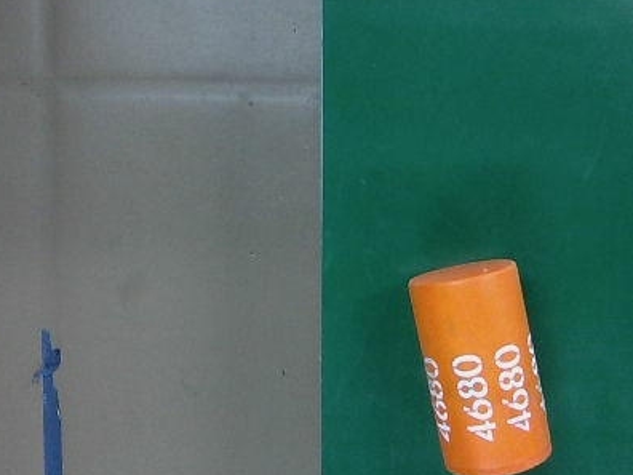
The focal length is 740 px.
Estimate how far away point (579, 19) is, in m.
0.313
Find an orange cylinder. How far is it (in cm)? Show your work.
Position in the image: (467, 306)
Edge pixels: (427, 381), (535, 360)
Apparent size = √((535 − 427)² + (381 − 360)²) = 110 px
True size ≈ 4.6 cm
Distance from the camera = focal length × true size ÷ apparent size = 740 × 4.6 ÷ 110 = 30.9 cm
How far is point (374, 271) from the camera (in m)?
0.324
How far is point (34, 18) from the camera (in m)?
0.396
